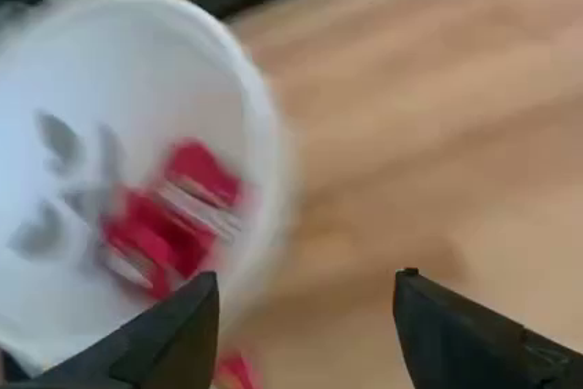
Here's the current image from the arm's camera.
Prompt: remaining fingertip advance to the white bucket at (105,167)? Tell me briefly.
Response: 15cm.

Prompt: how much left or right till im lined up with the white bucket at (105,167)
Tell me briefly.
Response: Should be 10cm to the left.

